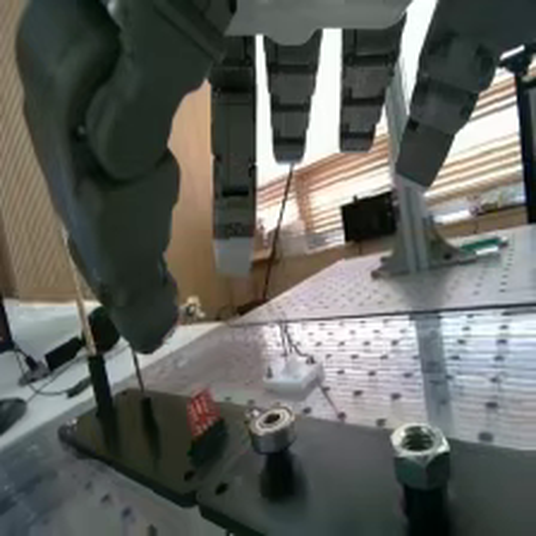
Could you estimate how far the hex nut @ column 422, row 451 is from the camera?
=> 11.9 cm
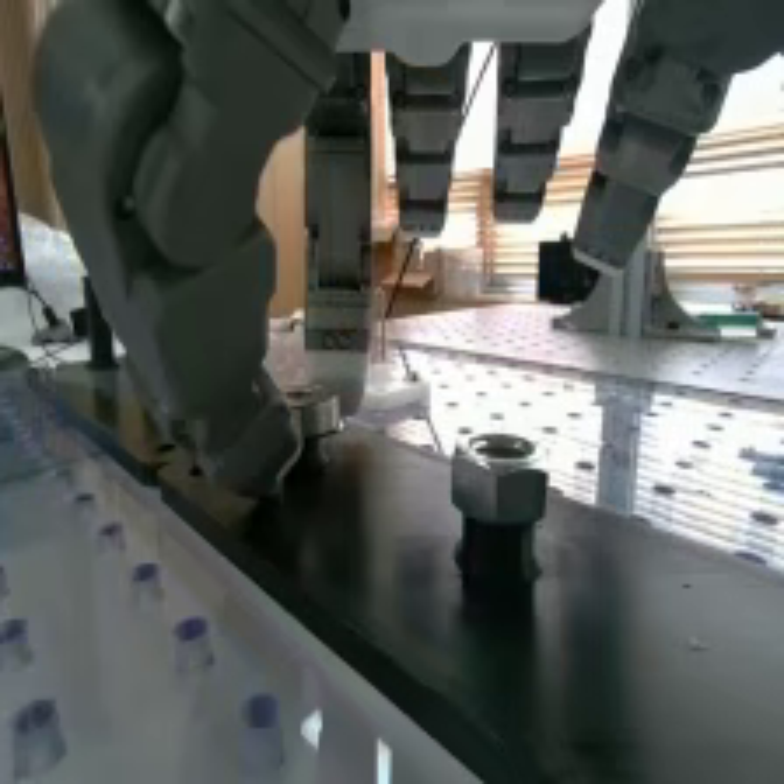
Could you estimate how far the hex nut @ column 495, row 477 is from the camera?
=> 8.9 cm
